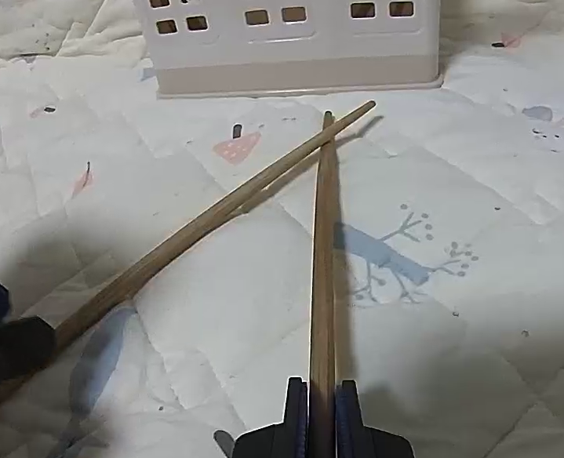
* **farther object (pixel (103, 63) | pixel (391, 88)):** Pixel (103, 63).
* **pixel (313, 77) depth:** 288 millimetres.
* **lens-to-pixel (522, 347) distance:** 142 millimetres.
